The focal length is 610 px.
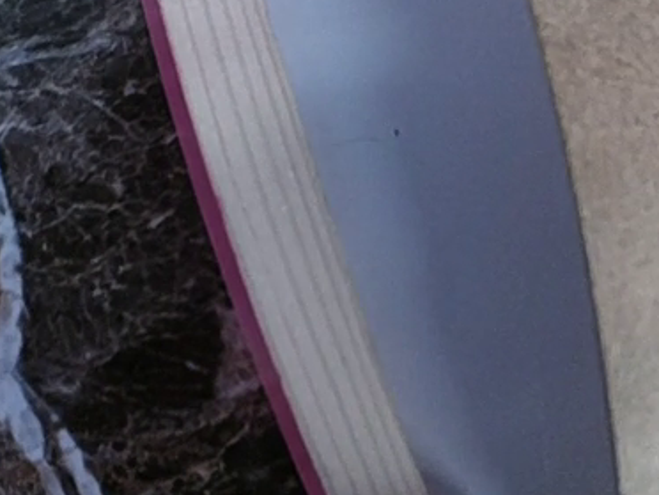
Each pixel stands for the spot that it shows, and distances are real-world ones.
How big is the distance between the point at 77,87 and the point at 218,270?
0.121 feet

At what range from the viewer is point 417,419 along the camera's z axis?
4.22 inches

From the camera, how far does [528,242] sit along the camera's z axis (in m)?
0.112

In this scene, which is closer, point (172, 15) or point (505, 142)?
point (172, 15)

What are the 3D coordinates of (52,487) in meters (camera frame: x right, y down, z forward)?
(-0.045, 0.037, 0.086)

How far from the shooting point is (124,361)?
3.56 inches

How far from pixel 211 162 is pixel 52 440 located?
0.165ft

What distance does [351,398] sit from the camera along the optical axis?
0.333 feet

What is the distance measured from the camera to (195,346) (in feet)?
0.308

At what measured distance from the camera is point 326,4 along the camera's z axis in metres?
0.103

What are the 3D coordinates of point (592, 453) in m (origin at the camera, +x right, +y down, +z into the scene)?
(0.055, 0.044, 0.115)

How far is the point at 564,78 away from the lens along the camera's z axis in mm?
112

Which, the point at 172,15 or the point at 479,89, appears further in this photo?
the point at 479,89

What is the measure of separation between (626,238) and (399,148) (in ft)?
0.166

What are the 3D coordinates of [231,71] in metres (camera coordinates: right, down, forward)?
(-0.016, -0.029, 0.096)

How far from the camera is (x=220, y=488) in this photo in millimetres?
94

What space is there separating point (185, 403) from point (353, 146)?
0.051 meters

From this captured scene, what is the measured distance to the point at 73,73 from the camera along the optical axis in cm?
8.8

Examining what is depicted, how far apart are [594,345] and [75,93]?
0.352 feet
